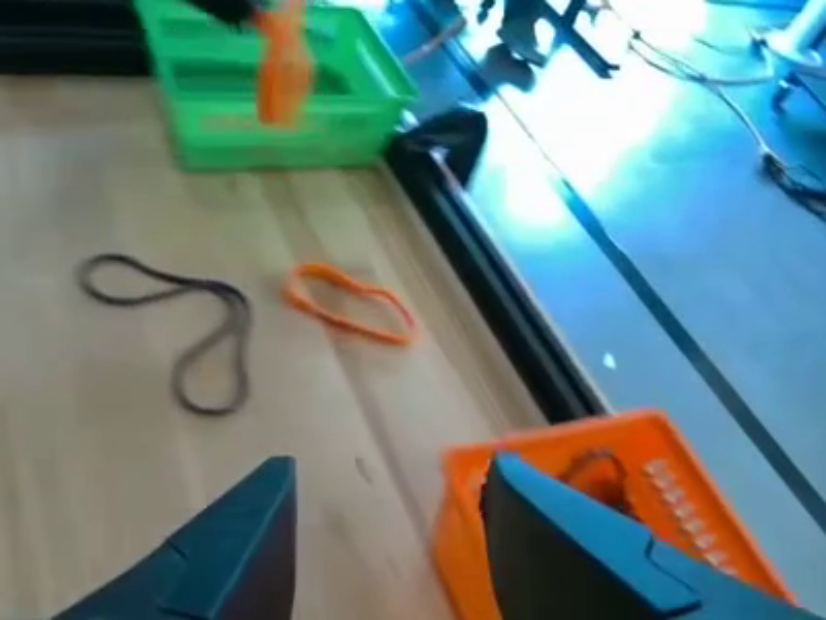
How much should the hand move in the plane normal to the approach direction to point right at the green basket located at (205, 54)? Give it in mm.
Go 97 millimeters to the left and 93 millimeters up.

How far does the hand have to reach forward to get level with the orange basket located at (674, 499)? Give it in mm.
147 millimeters along the approach axis.

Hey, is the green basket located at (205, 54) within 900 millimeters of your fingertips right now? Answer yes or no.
Yes.

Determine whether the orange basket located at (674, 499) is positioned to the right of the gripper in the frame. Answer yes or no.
Yes.

